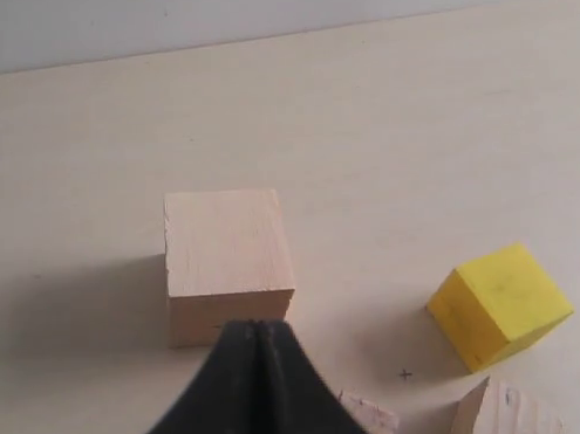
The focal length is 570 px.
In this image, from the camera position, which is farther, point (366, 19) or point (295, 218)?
point (366, 19)

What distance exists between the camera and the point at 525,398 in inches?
14.93

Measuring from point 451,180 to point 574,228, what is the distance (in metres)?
0.11

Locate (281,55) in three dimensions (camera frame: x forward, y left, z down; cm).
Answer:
(61.5, 0.9, -17.3)

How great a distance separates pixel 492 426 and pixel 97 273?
290mm

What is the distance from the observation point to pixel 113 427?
0.37 metres

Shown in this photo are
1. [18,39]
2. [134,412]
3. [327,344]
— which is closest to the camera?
[134,412]

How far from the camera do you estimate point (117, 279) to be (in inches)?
17.05

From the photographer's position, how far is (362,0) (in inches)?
25.39

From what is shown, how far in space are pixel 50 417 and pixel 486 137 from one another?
1.514 feet

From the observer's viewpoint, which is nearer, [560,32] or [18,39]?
[18,39]

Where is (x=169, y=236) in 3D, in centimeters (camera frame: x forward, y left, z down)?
(37.0, 7.8, 1.3)

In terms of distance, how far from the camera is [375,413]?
0.36 meters

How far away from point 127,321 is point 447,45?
18.62 inches

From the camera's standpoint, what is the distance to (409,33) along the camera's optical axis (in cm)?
66.9

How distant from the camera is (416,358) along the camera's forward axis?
0.44m

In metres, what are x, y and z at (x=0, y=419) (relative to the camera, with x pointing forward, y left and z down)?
(0.364, 0.185, 0.130)

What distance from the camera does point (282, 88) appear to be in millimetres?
585

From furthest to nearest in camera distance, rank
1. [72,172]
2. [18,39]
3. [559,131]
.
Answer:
[559,131], [18,39], [72,172]

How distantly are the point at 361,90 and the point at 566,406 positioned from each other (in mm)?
338

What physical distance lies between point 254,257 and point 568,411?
0.26 m

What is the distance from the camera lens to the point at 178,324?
14.90 inches

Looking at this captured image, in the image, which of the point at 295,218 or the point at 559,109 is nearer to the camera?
the point at 295,218
